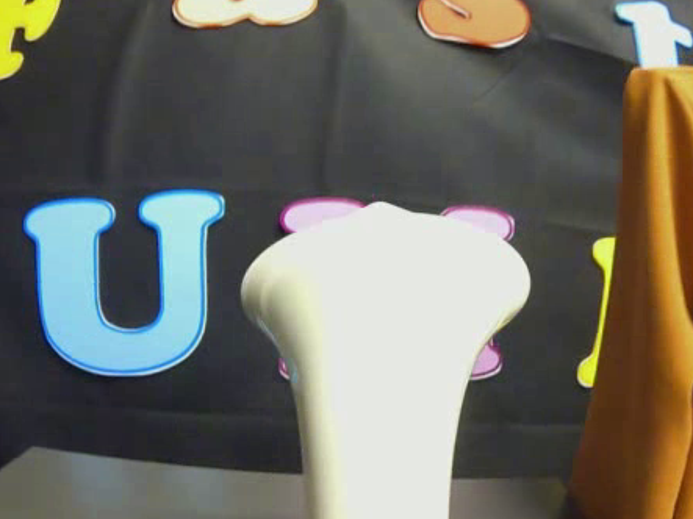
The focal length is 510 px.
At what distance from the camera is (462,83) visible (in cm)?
78.8

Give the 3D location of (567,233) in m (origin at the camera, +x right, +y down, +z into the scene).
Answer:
(0.362, -0.062, 0.801)

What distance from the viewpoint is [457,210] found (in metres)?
0.781

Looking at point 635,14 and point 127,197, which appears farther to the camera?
point 635,14

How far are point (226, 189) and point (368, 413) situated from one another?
67.4 centimetres

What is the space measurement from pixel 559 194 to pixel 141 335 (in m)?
0.709

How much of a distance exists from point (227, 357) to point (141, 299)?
6.52 inches

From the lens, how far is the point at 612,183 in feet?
2.671

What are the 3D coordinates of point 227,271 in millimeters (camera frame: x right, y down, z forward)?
(-174, 15, 742)

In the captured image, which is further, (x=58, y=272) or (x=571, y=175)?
(x=571, y=175)

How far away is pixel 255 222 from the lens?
0.747 metres

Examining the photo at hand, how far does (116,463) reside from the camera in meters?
0.398

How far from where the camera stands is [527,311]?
79.1cm

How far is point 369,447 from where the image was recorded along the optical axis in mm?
110

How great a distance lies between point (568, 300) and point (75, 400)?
2.711 ft

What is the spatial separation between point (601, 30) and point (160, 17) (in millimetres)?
779

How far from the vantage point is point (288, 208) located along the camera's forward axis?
75.3 cm

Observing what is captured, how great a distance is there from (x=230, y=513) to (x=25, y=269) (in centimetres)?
59.7

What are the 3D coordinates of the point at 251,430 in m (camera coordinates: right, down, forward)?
(-0.152, 0.297, 0.741)

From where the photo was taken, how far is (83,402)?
707 mm
